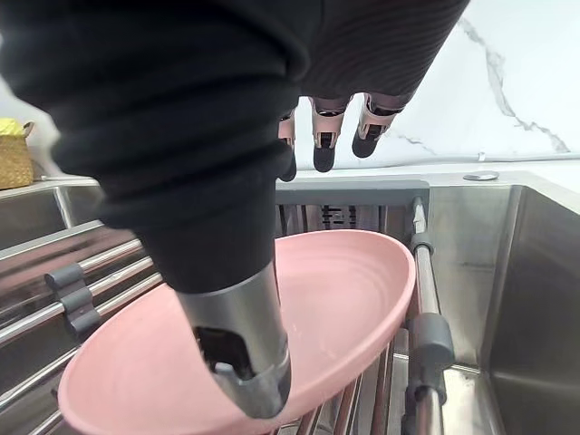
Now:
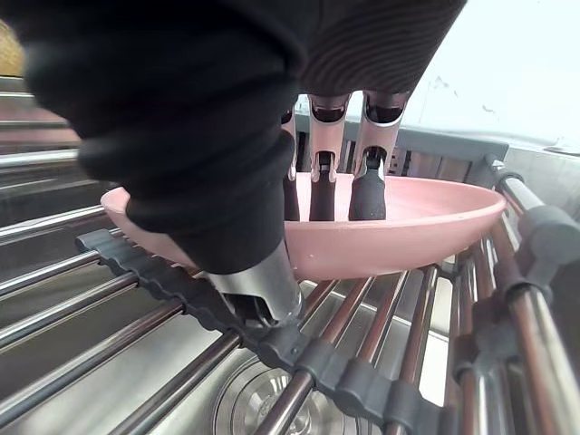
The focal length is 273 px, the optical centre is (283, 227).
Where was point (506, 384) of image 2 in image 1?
out of view
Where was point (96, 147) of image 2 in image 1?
on the gripper
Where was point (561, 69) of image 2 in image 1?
[466, 93]
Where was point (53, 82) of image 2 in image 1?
on the gripper
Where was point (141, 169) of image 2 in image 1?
on the gripper
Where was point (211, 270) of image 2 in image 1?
on the gripper
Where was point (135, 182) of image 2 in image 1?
on the gripper
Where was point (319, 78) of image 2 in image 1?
on the gripper
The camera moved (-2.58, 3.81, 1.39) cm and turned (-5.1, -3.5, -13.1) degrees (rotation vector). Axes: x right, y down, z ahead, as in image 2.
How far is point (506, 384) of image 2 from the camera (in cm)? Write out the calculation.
Same point in image 1: out of view, so can't triangulate
Estimated depth ≈ 7.4 cm
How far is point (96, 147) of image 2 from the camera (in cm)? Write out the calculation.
Same point in image 1: it moves with the camera, so can't triangulate
Estimated depth ≈ 4.5 cm
